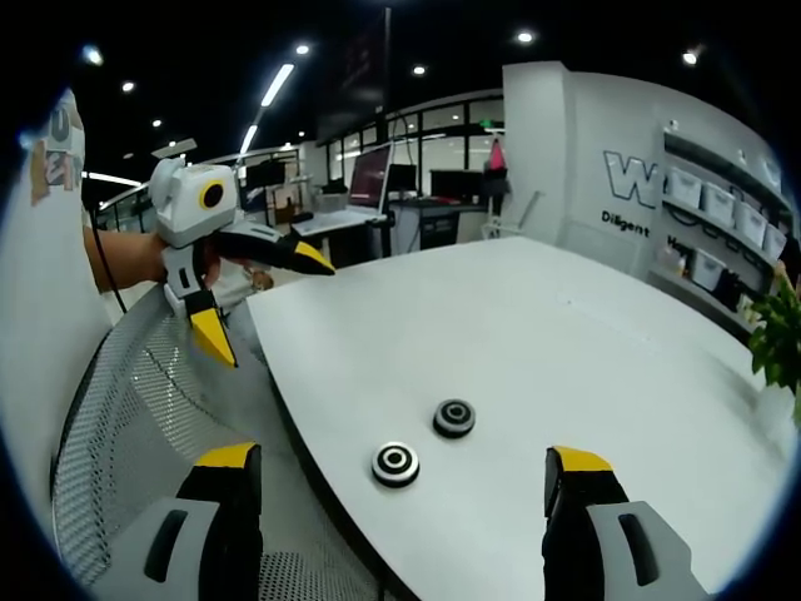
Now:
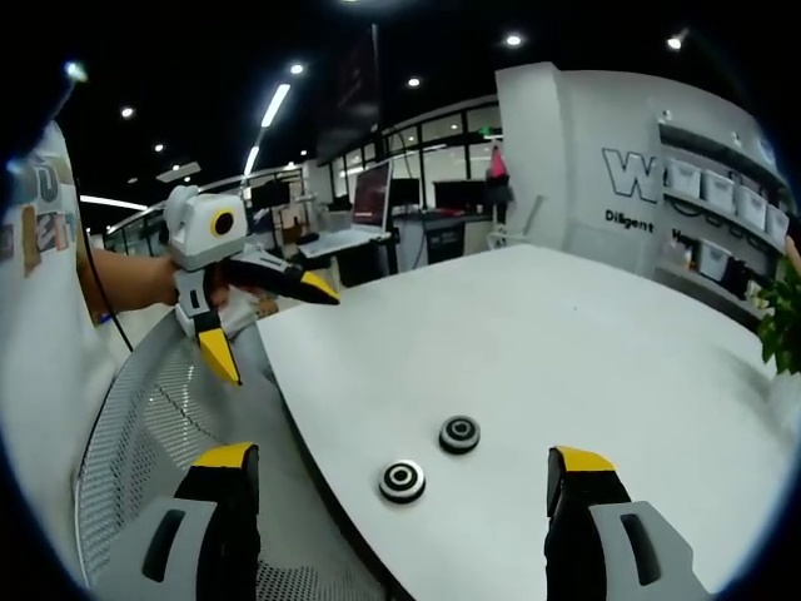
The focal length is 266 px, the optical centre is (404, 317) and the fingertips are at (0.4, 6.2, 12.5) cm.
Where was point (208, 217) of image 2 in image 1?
[196, 189]
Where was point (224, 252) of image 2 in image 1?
[214, 225]
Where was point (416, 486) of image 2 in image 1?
[410, 470]
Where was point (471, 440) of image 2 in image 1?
[466, 424]
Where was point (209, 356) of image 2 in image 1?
[203, 339]
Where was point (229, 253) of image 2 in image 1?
[219, 225]
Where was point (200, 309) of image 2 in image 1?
[191, 289]
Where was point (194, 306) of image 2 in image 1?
[184, 285]
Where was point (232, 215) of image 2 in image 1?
[221, 187]
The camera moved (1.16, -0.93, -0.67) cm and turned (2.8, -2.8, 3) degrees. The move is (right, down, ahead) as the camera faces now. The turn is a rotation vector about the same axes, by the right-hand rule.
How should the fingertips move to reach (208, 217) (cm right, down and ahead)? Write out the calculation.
Match in image 1: (196, 189)
Lens distortion: too large to triangulate
Depth by eye: about 17.0 cm
Right of the camera: about -16.8 cm
Down from the camera: about -8.6 cm
From the fingertips = (right, down, depth) - fingertips = (-16.8, -8.6, 17.0) - (0.4, 6.2, 12.5) = (-17.2, -14.8, 4.5) cm
Between the fingers? no
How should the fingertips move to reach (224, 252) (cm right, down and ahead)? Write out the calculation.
Match in image 1: (214, 225)
Lens distortion: too large to triangulate
Depth by eye: about 20.7 cm
Right of the camera: about -17.2 cm
Down from the camera: about -6.3 cm
From the fingertips = (right, down, depth) - fingertips = (-17.2, -6.3, 20.7) - (0.4, 6.2, 12.5) = (-17.6, -12.5, 8.2) cm
Between the fingers? no
